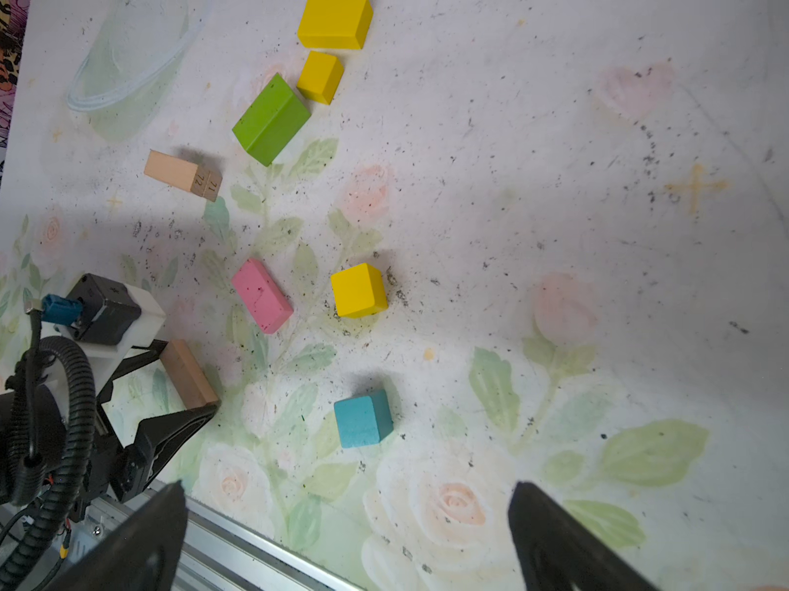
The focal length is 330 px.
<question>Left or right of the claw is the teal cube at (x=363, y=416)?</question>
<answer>Right</answer>
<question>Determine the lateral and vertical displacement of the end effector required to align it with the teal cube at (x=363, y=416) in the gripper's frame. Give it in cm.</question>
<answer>Right by 1.2 centimetres / down by 7.1 centimetres</answer>
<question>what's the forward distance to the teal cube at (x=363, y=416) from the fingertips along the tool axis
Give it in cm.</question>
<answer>10.8 centimetres</answer>
